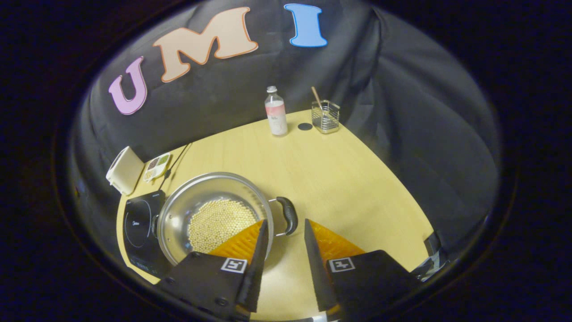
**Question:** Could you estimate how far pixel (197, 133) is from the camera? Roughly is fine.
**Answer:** 22 inches or so.

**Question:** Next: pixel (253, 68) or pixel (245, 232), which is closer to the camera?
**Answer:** Pixel (245, 232) is nearer.

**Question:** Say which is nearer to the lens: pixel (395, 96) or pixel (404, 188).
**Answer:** The nearer one is pixel (404, 188).

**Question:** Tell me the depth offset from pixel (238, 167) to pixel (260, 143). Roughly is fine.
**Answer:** 3 inches.

